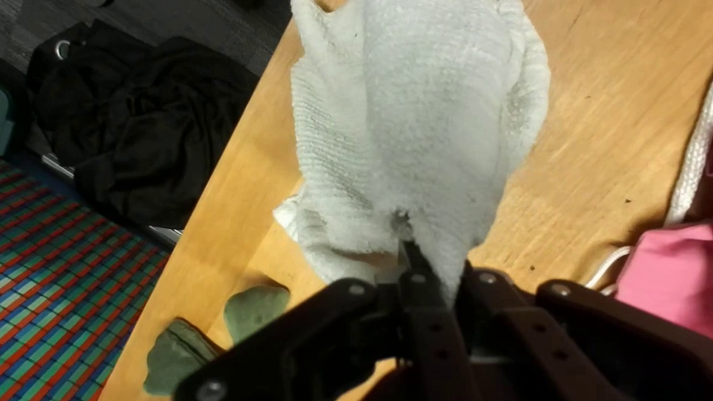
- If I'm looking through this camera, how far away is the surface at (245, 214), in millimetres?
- 392 millimetres
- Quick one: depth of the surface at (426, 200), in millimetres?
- 143 millimetres
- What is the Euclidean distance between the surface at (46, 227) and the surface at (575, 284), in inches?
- 50.1 inches
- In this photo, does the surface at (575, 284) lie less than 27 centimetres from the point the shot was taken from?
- yes
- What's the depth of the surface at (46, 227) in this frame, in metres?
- 1.083 metres
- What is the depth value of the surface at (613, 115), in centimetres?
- 34.0 centimetres
